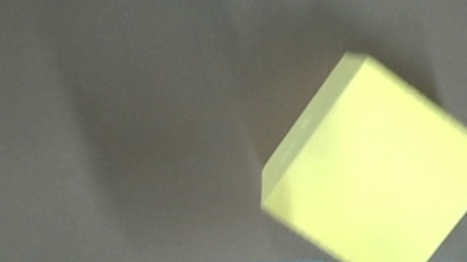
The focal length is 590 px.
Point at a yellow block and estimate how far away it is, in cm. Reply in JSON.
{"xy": [373, 177], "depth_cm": 20.5}
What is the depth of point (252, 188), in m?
0.268
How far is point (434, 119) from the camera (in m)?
0.201
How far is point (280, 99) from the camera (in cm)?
25.9
